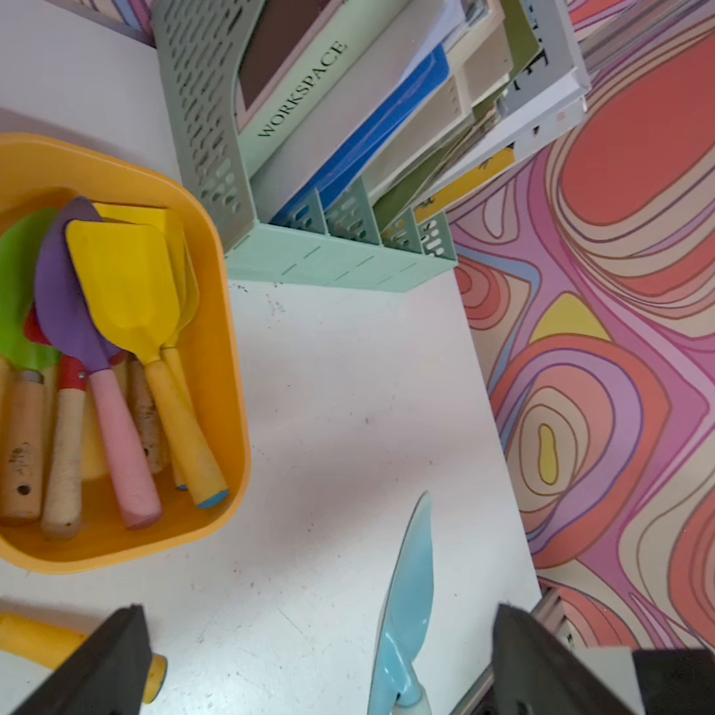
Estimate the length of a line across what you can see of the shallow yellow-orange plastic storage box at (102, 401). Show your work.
True size: about 24.5 cm
Endpoints: (89, 150), (112, 564)
Size in the image = sqrt((112 - 89)^2 + (564 - 150)^2) = 415 px
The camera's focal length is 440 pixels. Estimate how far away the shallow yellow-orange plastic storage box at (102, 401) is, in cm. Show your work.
Depth = focal length * true size / size in the image = 440 * 24.5 / 415 = 26.0 cm
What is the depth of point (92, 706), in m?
0.073
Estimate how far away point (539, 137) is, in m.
0.460
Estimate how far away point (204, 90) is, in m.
0.384
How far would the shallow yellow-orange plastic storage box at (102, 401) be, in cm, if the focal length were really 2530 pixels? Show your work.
Depth = focal length * true size / size in the image = 2530 * 24.5 / 415 = 149.4 cm
